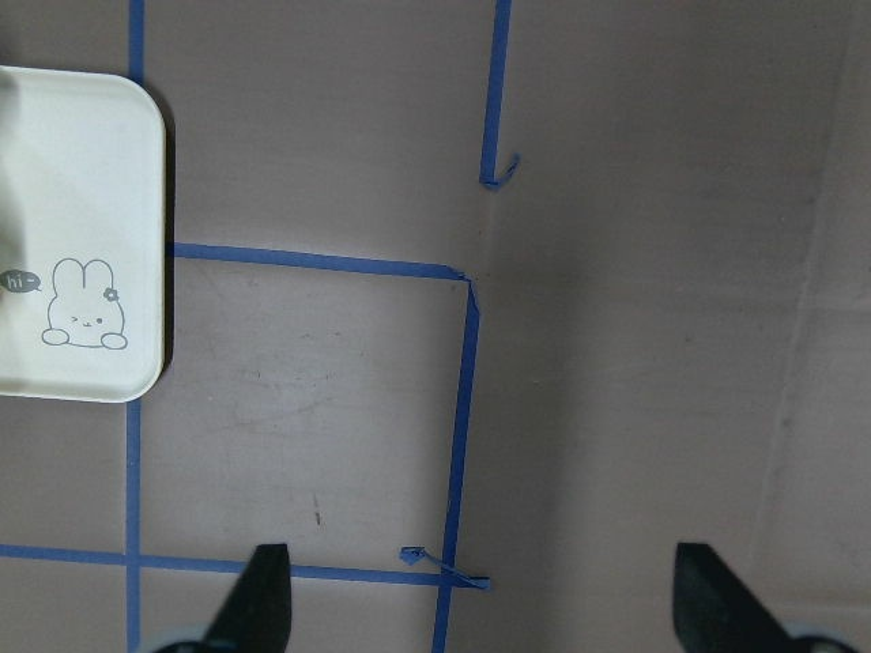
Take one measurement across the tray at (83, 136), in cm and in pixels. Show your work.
Physical span ≈ 22.4 cm
Edges: (82, 74), (82, 399)
Span in pixels = 399 - 74 = 325 px
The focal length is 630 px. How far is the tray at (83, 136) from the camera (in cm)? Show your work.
Depth = focal length × physical span / span in pixels = 630 × 22.4 / 325 = 43.4 cm
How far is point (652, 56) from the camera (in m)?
0.427
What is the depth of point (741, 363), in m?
0.468
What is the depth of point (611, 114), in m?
0.434
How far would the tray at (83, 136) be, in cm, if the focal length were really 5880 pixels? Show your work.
Depth = focal length × physical span / span in pixels = 5880 × 22.4 / 325 = 405.3 cm
